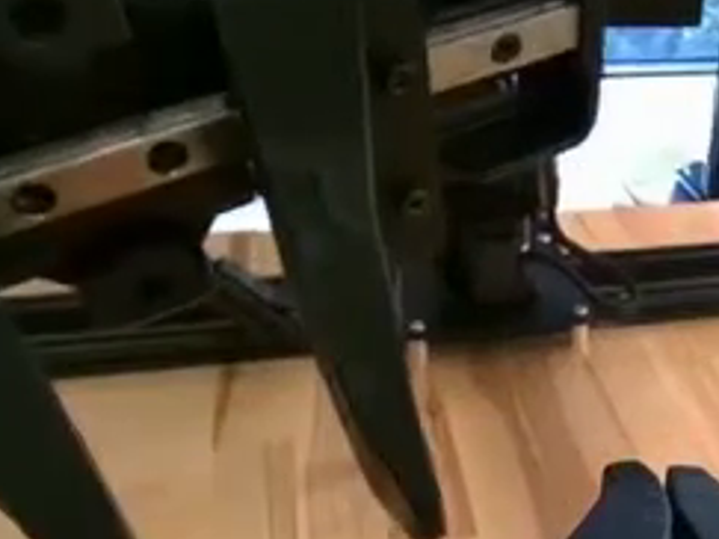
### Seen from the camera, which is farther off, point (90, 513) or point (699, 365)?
point (699, 365)

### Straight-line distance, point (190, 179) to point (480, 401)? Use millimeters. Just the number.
433

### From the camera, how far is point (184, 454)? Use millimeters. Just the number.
552

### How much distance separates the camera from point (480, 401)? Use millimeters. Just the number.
575

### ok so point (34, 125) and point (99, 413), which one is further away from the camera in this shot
point (99, 413)

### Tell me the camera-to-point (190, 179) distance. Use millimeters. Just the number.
164

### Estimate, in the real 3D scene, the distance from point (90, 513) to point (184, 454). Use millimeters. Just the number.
452

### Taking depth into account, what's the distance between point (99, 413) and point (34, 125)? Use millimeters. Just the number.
460

